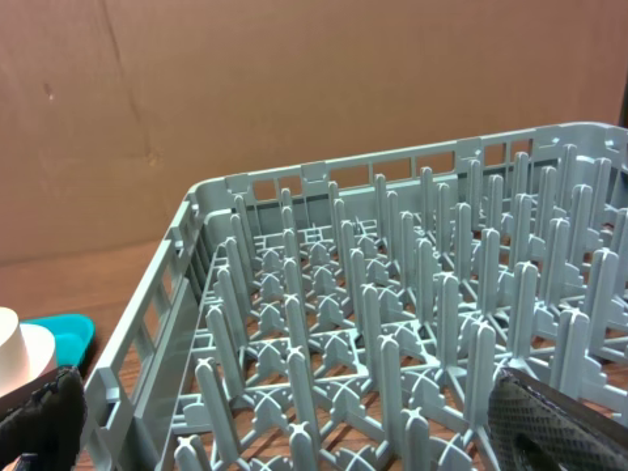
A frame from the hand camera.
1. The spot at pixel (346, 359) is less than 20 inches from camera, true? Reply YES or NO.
YES.
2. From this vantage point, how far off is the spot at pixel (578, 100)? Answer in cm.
In camera coordinates, the spot at pixel (578, 100) has a depth of 60 centimeters.
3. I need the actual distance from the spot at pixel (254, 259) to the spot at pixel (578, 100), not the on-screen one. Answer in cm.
Straight-line distance, the spot at pixel (254, 259) to the spot at pixel (578, 100): 49 centimeters.
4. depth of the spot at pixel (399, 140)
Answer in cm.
The camera sees the spot at pixel (399, 140) at a depth of 60 centimeters.
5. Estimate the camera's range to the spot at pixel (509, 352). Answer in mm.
The distance between the lens and the spot at pixel (509, 352) is 322 millimeters.
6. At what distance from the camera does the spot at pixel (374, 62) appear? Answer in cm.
The distance between the lens and the spot at pixel (374, 62) is 55 centimeters.
